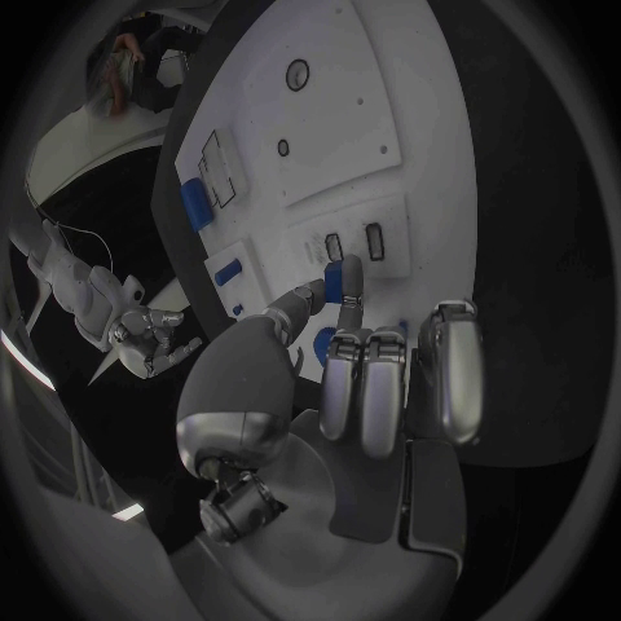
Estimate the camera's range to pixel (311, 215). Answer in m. About 0.149 m from the camera.
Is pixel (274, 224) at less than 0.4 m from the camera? yes
